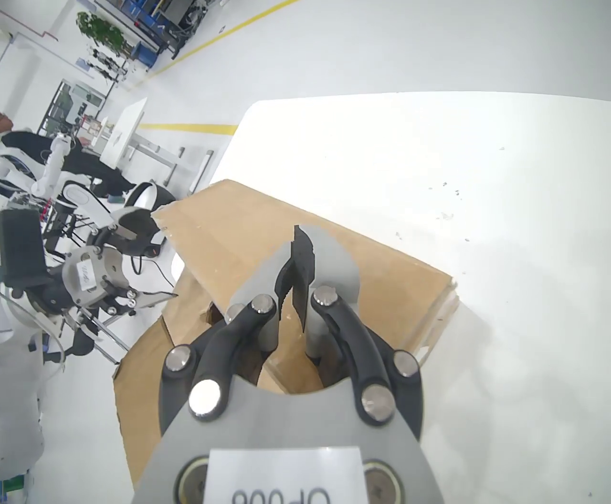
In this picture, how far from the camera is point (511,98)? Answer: About 275 mm.
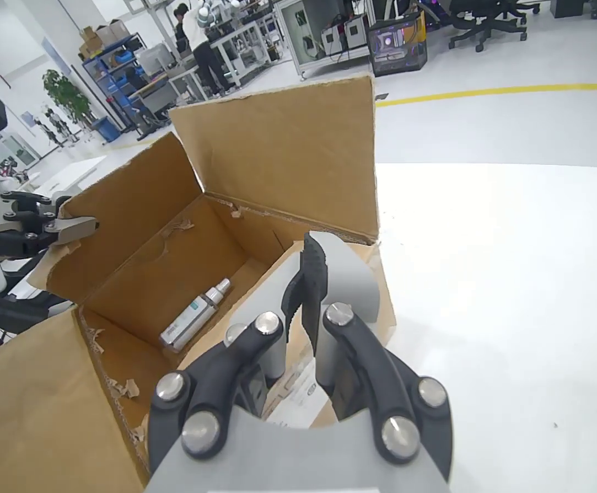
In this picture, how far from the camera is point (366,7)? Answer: About 2624 mm.
